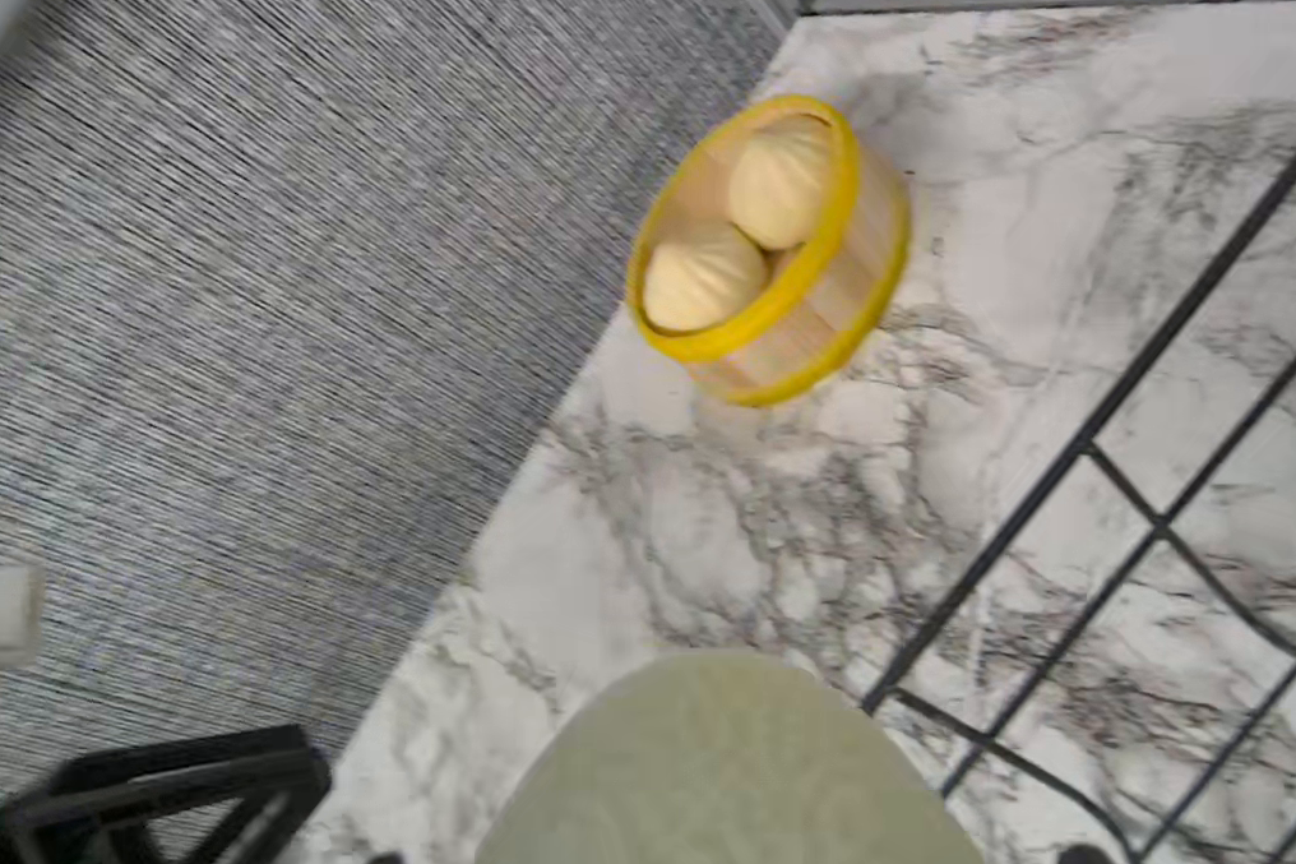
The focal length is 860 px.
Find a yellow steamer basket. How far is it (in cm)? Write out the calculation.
Position in the image: (773, 349)
Edges: (678, 361), (863, 146)
Size in pixels = √((863 - 678)² + (361 - 146)²) = 284 px
Physical size ≈ 14.5 cm
Depth = focal length · physical size / size in pixels = 860 · 14.5 / 284 = 43.9 cm
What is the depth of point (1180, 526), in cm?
32.2
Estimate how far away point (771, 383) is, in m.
0.478
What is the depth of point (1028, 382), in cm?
39.2
